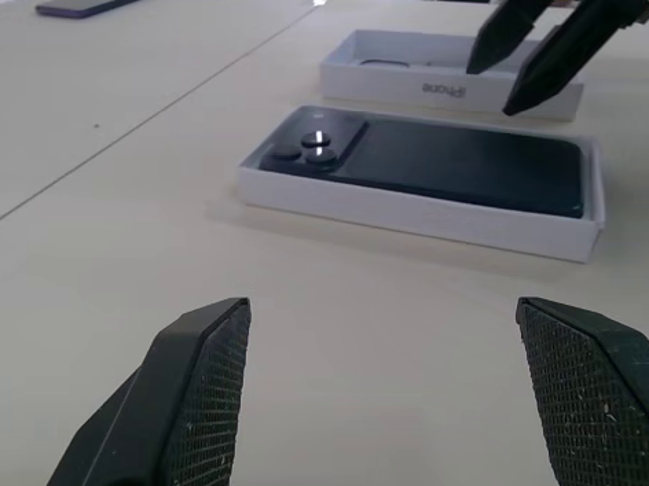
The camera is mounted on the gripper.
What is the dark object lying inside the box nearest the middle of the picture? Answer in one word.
Phone
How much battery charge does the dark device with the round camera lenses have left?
The photo can't show how much charge it has left.
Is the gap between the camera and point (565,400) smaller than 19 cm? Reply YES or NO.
YES.
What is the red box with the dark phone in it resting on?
The box is white; it's on a pale tabletop.
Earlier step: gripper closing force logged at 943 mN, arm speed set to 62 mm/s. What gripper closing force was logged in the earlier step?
943 mN
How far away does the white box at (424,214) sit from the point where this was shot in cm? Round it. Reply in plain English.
Relative to the camera, the white box at (424,214) sits at a depth of 25 cm.
